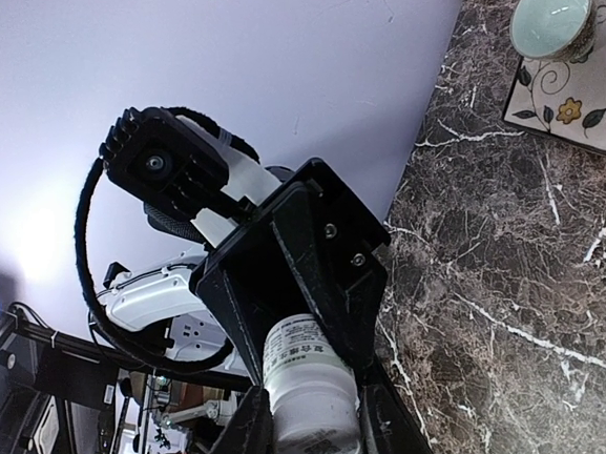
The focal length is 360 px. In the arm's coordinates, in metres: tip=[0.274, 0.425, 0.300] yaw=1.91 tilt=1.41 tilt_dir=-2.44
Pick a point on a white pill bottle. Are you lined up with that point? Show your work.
White pill bottle: at (310, 385)
Spot straight below the gripper: (316, 400)
Offset right in the picture ≈ 0.002 m
Offset up in the picture ≈ 0.005 m
Picture right, in the arm's axes = (cos(yaw), sin(yaw)) = (cos(1.91), sin(1.91)) = (-0.333, 0.943)
Picture up, in the arm's axes = (-sin(yaw), cos(yaw)) = (-0.943, -0.333)
Move = offset right · picture right + offset up · picture up = 0.002 · (-0.333, 0.943) + 0.005 · (-0.943, -0.333) = (-0.005, 0.000) m
New position = tip + move = (0.274, 0.425) + (-0.005, 0.000) = (0.269, 0.425) m
Length of the move = √((-0.005)² + 0.000²) = 0.005 m
Lined up (within 0.02 m)? 0.005 < 0.02, so yes
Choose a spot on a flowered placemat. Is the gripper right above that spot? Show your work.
Flowered placemat: at (592, 101)
Spot straight below the gripper: (316, 400)
Offset right in the picture ≈ 0.095 m
Offset up in the picture ≈ 0.259 m
Picture right, in the arm's axes = (cos(yaw), sin(yaw)) = (cos(1.91), sin(1.91)) = (-0.333, 0.943)
Picture up, in the arm's axes = (-sin(yaw), cos(yaw)) = (-0.943, -0.333)
Move = offset right · picture right + offset up · picture up = 0.095 · (-0.333, 0.943) + 0.259 · (-0.943, -0.333) = (-0.276, 0.003) m
New position = tip + move = (0.274, 0.425) + (-0.276, 0.003) = (-0.002, 0.428) m
Length of the move = √((-0.276)² + 0.003²) = 0.276 m
Lined up (within 0.02 m)? 0.276 ≥ 0.02, so no
